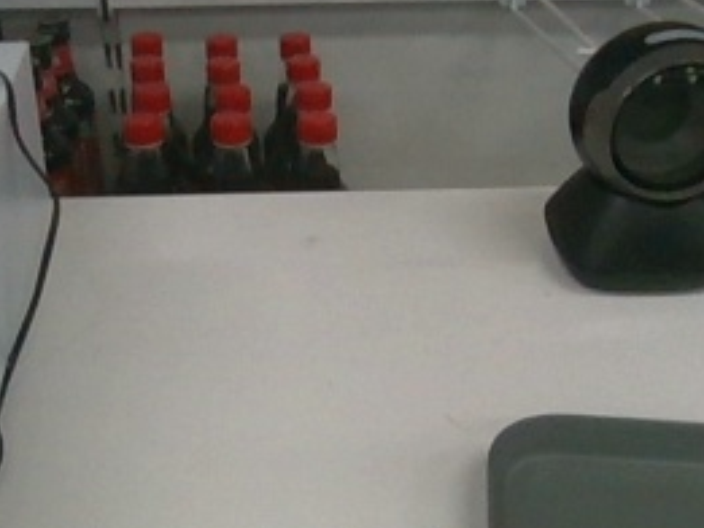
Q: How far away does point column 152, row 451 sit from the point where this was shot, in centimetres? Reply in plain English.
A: In camera coordinates, point column 152, row 451 has a depth of 45.8 centimeters.
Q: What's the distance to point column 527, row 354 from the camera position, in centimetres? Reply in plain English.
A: The distance from the camera to point column 527, row 354 is 52.7 centimeters.
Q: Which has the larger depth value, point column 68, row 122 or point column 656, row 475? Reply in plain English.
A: Between point column 68, row 122 and point column 656, row 475, the object deeper in the scene is point column 68, row 122.
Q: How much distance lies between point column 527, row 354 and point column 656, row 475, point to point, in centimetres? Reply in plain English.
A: From point column 527, row 354 to point column 656, row 475 it is 9.8 centimeters.
